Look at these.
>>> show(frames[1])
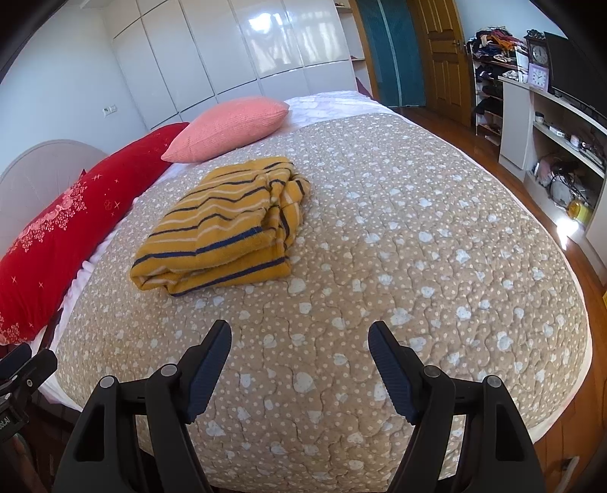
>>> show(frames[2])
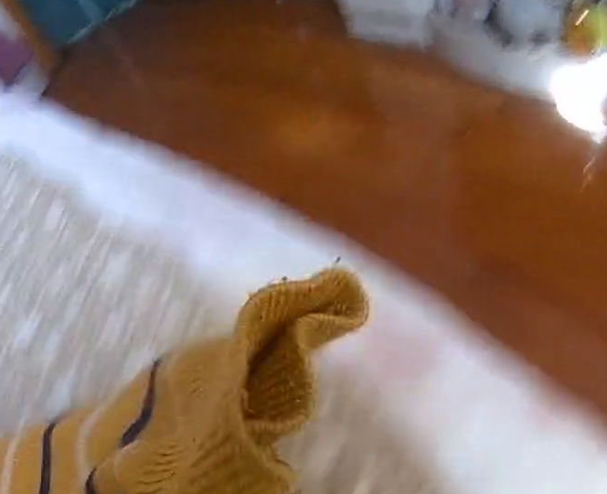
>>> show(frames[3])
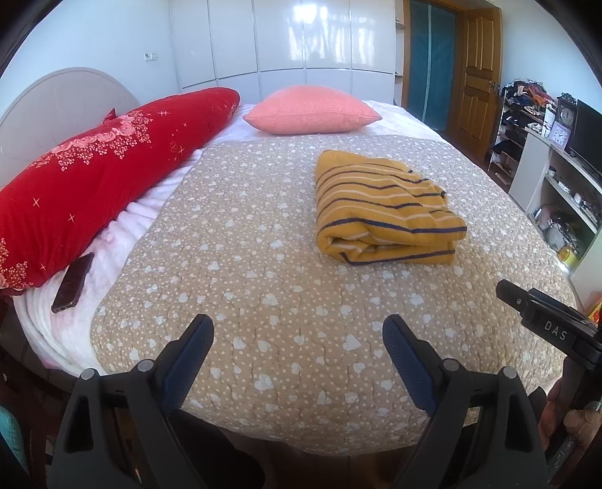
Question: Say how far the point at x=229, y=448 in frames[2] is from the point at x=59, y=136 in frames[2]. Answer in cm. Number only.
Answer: 46

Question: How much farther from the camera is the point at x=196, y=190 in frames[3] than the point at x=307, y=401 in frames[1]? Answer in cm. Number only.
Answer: 31

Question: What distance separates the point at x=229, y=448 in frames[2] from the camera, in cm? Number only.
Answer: 9

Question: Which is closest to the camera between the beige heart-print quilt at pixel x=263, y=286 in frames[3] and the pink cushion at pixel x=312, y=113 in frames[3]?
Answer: beige heart-print quilt

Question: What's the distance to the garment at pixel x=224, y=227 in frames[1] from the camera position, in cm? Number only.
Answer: 21

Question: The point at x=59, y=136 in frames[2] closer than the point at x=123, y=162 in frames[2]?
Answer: no

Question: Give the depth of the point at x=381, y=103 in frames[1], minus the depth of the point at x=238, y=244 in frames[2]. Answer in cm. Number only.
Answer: 214

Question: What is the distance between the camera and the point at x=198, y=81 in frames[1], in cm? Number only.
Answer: 152

